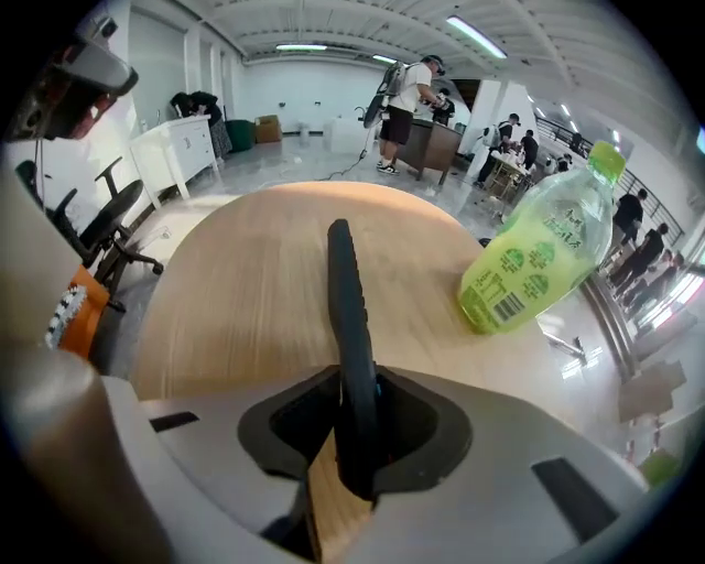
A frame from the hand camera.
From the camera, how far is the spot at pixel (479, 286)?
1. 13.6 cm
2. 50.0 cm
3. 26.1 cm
1. 13.6 cm
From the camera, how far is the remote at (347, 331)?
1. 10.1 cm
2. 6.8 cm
1. 10.1 cm
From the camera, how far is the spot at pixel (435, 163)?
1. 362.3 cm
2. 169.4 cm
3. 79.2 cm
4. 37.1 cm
2. 169.4 cm
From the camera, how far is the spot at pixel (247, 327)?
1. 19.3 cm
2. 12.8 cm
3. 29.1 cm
2. 12.8 cm
